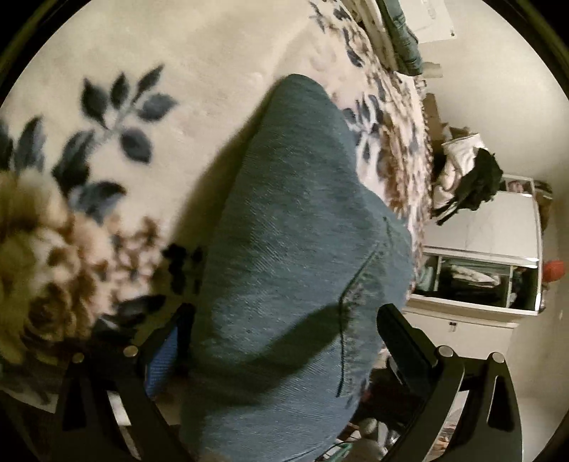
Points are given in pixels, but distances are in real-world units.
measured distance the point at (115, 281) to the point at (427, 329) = 322.3 cm.
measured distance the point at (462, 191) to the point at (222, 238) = 199.3 cm.
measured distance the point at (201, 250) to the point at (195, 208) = 2.5 cm.
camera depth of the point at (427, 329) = 233.9 cm.
